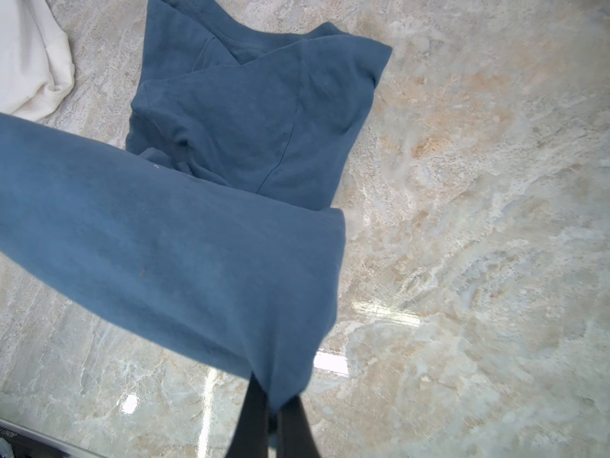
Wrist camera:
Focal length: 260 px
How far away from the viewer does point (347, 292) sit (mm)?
282 millimetres
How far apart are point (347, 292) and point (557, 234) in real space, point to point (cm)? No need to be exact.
20 centimetres
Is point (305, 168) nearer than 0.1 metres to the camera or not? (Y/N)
N
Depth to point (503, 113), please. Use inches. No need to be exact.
10 inches
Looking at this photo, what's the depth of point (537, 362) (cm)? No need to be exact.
27 centimetres
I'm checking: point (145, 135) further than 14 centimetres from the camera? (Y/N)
Y
